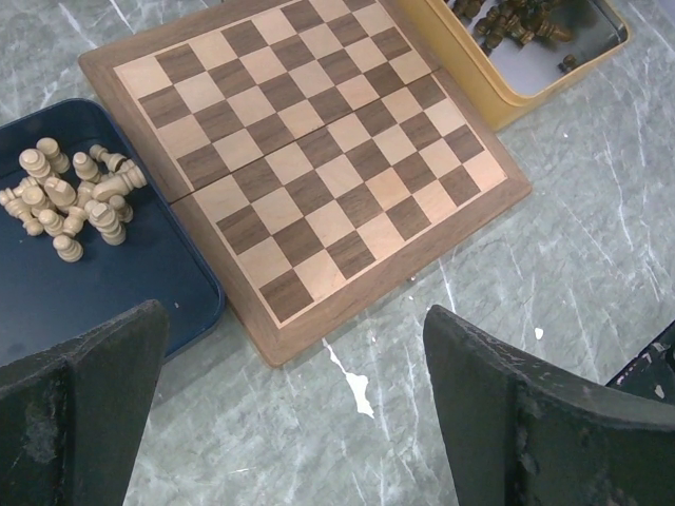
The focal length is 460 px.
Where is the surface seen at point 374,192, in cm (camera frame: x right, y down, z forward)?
(3.1, -5.0, 38.2)

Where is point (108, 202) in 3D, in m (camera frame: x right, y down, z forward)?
(-0.167, -0.037, 0.323)

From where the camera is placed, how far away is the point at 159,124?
1.137 ft

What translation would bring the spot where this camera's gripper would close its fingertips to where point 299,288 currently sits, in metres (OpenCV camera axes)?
(-0.015, 0.008, 0.194)

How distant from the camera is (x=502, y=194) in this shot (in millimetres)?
418

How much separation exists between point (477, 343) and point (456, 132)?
35.0cm

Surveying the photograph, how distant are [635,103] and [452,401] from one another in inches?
22.05

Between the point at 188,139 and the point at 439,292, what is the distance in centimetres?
24.4

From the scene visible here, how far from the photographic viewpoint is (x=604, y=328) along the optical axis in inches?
17.26

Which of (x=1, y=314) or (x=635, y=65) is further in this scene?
(x=635, y=65)

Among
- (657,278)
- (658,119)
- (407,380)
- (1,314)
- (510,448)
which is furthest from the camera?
(658,119)

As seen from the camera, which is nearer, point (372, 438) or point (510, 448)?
point (510, 448)

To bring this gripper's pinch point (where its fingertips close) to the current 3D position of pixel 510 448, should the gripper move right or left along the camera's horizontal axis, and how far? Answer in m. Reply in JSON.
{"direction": "right", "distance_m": 0.046}

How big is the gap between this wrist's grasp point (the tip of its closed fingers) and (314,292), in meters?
0.197

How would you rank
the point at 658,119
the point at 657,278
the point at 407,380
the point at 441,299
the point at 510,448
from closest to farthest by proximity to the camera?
the point at 510,448
the point at 407,380
the point at 441,299
the point at 657,278
the point at 658,119

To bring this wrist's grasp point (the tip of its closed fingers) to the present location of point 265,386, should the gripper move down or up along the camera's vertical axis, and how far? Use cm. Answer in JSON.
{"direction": "down", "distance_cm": 8.2}

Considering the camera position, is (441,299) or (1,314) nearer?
(1,314)

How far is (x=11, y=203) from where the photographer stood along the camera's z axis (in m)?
0.308

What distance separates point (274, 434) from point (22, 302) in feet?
0.671

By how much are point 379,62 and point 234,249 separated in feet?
0.729

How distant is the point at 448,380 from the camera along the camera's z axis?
0.400 ft

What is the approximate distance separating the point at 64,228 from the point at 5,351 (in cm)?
9.3

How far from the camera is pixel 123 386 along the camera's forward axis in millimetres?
113

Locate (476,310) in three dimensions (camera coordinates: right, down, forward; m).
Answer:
(0.121, 0.051, 0.407)

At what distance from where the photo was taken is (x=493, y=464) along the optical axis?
92 millimetres

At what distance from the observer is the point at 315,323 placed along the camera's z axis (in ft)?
1.113

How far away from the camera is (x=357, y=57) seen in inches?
16.33
